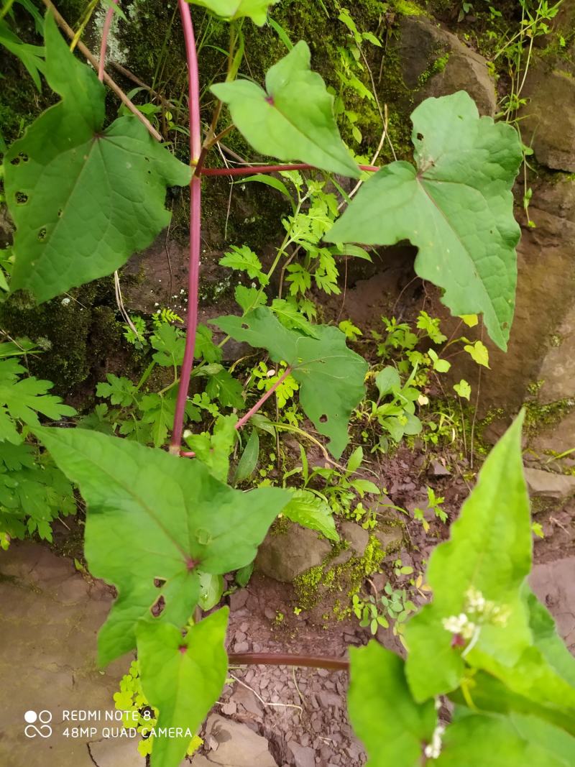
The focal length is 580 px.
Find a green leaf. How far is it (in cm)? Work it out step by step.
Position in the image: (77, 168)
Edge pixels: (52, 16), (77, 283)
Apparent size = sqrt((77 - 52)**2 + (283 - 16)**2) = 268 px
Physical size ~ 11.0 cm
Distance from the camera = focal length * physical size / apparent size = 580 * 11.0 / 268 = 23.8 cm
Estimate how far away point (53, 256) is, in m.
0.23
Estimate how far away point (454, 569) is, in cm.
17.3
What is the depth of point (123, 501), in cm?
21.6
